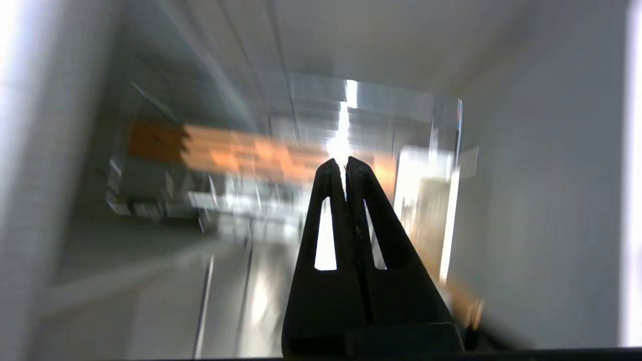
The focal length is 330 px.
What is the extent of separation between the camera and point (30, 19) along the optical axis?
0.602 ft

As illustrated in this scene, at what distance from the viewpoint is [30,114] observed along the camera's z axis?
0.175m

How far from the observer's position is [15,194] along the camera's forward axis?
17.1 centimetres

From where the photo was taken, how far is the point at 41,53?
18.1 centimetres

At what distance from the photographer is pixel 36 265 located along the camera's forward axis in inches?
6.86

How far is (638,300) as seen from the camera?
0.220 metres

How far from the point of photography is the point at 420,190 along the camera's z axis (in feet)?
1.471

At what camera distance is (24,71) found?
7.04 inches

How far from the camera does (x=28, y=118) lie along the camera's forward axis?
175 millimetres
